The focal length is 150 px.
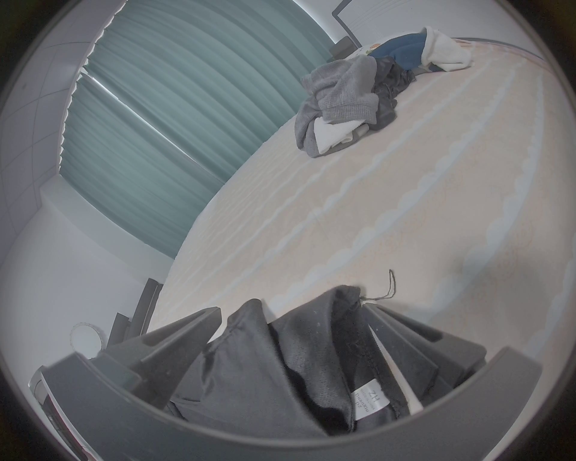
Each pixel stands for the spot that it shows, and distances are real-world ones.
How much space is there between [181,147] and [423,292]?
1.816 metres

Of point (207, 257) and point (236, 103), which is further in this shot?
point (236, 103)

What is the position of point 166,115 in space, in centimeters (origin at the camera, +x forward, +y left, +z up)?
(99.3, 112.1, 106.2)

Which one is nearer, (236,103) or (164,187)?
(236,103)

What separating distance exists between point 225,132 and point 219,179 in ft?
1.620

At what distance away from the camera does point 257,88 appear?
101.1cm

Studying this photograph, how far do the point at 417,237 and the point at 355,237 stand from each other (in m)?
0.056

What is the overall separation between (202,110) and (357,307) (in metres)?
1.673

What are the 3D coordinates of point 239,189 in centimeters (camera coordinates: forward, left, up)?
(63.0, 20.2, 17.5)

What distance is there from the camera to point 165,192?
148.5 cm

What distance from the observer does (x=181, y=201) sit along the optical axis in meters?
1.595

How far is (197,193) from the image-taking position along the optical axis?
156.9 centimetres

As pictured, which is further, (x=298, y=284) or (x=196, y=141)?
(x=196, y=141)

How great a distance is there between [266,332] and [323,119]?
319mm

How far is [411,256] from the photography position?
97mm

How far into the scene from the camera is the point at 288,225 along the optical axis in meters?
0.229

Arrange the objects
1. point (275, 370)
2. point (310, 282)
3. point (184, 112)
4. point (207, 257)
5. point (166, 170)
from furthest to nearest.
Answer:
1. point (166, 170)
2. point (184, 112)
3. point (207, 257)
4. point (310, 282)
5. point (275, 370)

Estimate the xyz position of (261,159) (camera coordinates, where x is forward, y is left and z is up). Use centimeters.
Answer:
(67.8, 12.0, 32.8)

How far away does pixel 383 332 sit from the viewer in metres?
0.065

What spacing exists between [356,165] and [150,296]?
262.2 cm

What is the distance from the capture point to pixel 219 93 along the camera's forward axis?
986 mm

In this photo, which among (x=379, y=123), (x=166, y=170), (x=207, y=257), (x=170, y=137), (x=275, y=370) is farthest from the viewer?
(x=166, y=170)

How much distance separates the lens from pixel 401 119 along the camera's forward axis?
17.6 cm
